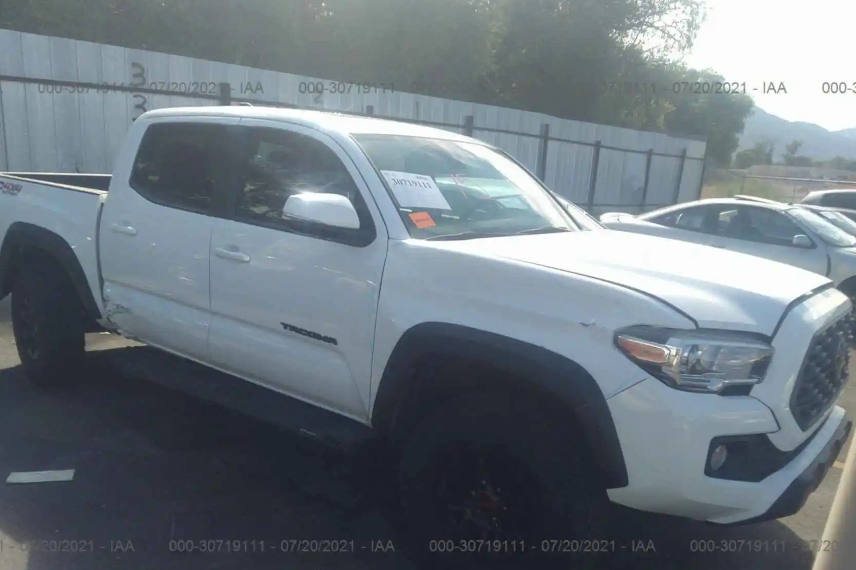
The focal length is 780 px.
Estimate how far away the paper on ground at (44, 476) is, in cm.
430.9
